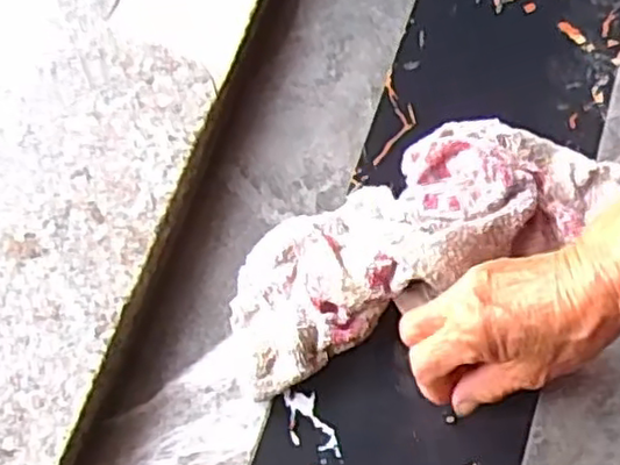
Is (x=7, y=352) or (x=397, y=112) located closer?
(x=7, y=352)

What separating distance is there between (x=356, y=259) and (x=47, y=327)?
0.608ft

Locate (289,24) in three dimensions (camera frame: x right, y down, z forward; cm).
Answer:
(-1.5, -14.8, 54.7)

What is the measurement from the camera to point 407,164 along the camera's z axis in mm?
491

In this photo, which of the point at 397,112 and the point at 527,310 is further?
the point at 397,112

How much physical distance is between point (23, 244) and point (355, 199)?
20.5 cm

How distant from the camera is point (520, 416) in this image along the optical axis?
444 mm

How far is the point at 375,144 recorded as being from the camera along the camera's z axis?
1.679 ft

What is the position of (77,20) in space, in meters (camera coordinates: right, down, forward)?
(-0.158, -0.144, 0.524)

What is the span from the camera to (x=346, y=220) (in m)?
0.479

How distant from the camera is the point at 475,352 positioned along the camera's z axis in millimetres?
380

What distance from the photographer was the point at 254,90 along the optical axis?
0.535 meters

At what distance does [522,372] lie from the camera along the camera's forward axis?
38.5 cm

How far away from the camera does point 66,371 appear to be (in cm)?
44.1

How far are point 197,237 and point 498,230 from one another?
7.56 inches

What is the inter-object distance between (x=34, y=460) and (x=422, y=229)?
0.823 feet

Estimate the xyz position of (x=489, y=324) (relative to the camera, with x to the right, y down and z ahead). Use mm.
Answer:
(88, 45, 374)

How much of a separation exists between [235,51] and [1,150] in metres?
0.163

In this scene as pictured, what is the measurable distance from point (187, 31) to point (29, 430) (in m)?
0.268

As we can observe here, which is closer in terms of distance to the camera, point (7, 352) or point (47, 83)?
point (7, 352)

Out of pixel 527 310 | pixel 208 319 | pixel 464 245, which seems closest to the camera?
pixel 527 310

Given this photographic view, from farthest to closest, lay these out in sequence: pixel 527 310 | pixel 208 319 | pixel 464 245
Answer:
1. pixel 208 319
2. pixel 464 245
3. pixel 527 310

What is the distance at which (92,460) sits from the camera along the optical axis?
1.487 feet
